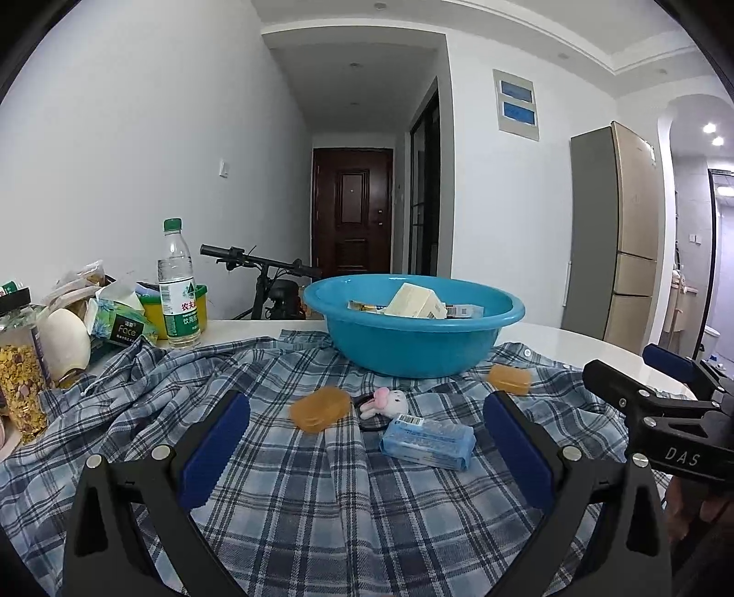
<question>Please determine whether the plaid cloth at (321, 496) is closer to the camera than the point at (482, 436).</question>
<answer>Yep.</answer>
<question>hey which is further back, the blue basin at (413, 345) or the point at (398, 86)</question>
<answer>The point at (398, 86).</answer>
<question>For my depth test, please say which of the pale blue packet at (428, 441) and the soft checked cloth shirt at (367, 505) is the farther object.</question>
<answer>The pale blue packet.</answer>
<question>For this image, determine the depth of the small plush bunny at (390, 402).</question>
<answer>27.1 centimeters.</answer>
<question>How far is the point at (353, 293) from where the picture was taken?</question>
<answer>54.8 centimeters.</answer>
